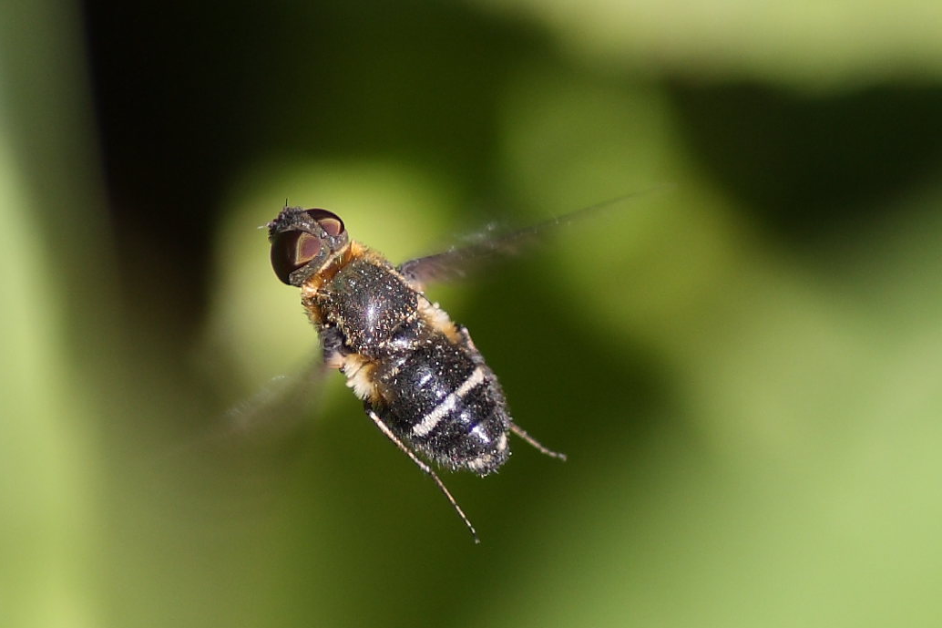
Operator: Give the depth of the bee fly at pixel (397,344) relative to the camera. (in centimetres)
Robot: 5.3
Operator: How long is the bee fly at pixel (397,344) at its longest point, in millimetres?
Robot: 11
